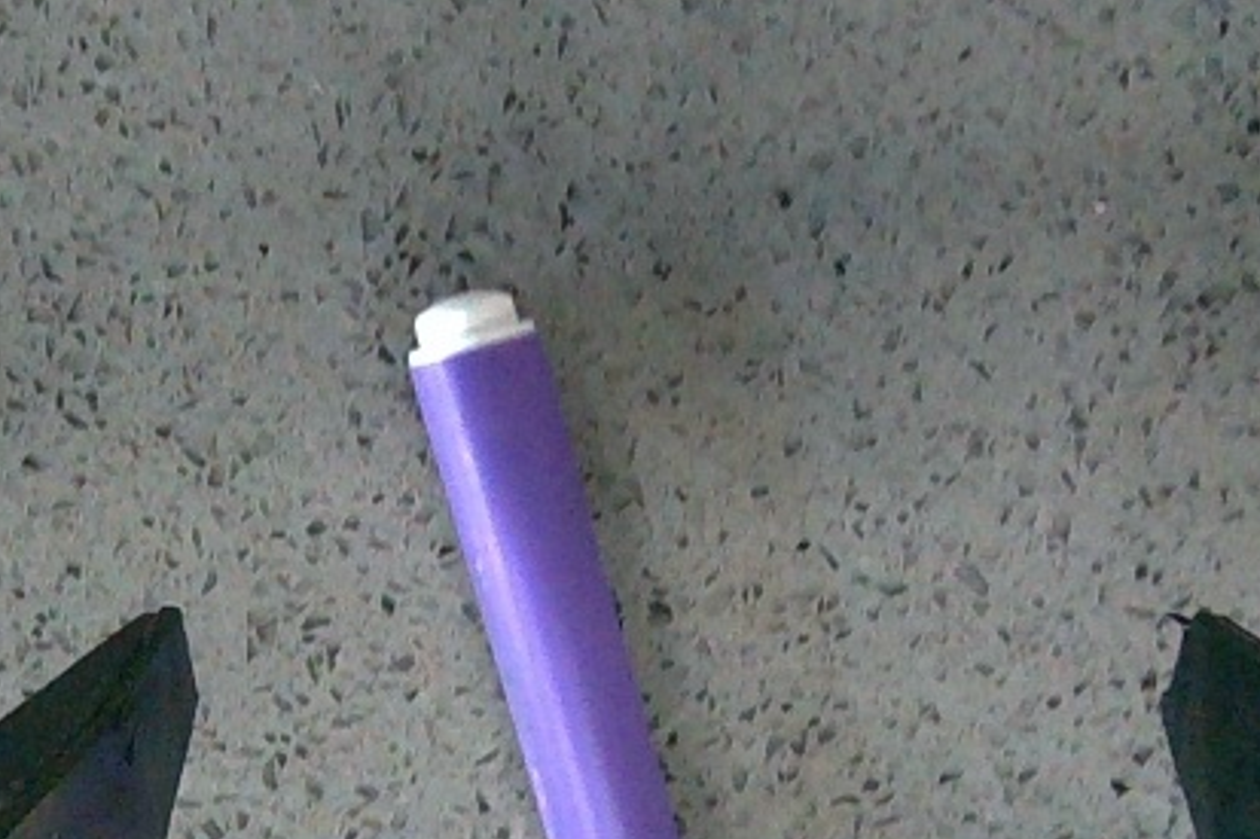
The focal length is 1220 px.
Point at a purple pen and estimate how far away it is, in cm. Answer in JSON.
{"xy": [483, 373], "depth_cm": 13.6}
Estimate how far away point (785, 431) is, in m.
0.15
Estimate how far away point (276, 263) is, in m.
0.15
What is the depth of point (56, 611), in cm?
15.1
